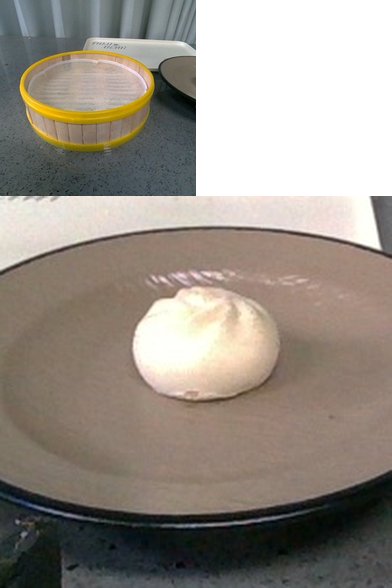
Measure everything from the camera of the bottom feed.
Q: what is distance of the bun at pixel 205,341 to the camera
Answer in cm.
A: 29.5 centimetres
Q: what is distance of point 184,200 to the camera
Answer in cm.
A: 59.7 centimetres
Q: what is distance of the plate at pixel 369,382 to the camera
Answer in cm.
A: 30.9 centimetres
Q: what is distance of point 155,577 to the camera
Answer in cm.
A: 26.1 centimetres
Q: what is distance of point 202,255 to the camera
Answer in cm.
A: 38.3 centimetres
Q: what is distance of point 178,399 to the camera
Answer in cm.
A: 31.7 centimetres
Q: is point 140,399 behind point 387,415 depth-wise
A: yes
